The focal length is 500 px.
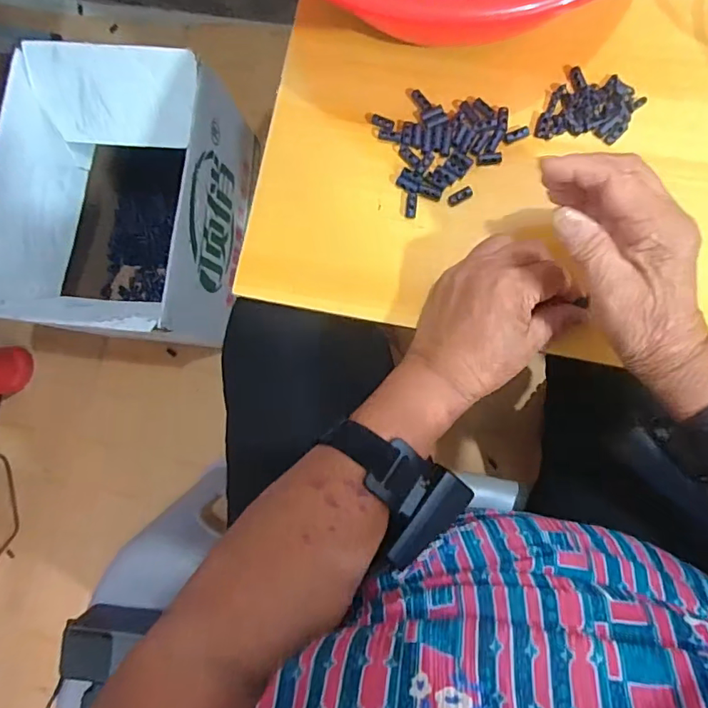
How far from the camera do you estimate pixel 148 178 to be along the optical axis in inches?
35.58

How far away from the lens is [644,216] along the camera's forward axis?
9.92 inches

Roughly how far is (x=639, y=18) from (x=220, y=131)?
56.7cm

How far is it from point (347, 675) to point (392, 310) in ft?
0.77

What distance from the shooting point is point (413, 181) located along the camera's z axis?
374 millimetres

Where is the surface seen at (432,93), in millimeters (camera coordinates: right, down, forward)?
(63, -209, 378)

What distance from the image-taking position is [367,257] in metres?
0.39

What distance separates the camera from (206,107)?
0.68 metres

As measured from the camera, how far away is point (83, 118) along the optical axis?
2.406 ft

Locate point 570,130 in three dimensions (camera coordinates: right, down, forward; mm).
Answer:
(167, -173, 361)

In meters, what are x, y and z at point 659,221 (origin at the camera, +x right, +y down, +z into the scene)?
(0.162, -0.071, 0.250)

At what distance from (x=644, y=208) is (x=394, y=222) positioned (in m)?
0.18

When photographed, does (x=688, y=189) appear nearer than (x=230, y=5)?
Yes

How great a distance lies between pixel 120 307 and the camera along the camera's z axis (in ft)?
2.47

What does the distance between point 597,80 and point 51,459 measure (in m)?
1.06

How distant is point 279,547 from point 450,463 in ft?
1.98

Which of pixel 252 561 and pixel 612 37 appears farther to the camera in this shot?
pixel 612 37

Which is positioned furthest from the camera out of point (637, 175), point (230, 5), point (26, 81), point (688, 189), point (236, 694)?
point (230, 5)

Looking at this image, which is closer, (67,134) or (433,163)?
(433,163)

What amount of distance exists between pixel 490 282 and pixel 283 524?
189mm

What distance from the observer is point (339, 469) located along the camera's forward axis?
0.984ft

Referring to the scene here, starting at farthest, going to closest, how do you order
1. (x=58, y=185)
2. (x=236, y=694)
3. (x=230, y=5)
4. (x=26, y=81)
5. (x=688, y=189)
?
(x=230, y=5) > (x=58, y=185) > (x=26, y=81) > (x=688, y=189) > (x=236, y=694)

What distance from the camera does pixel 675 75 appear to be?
35.0 cm
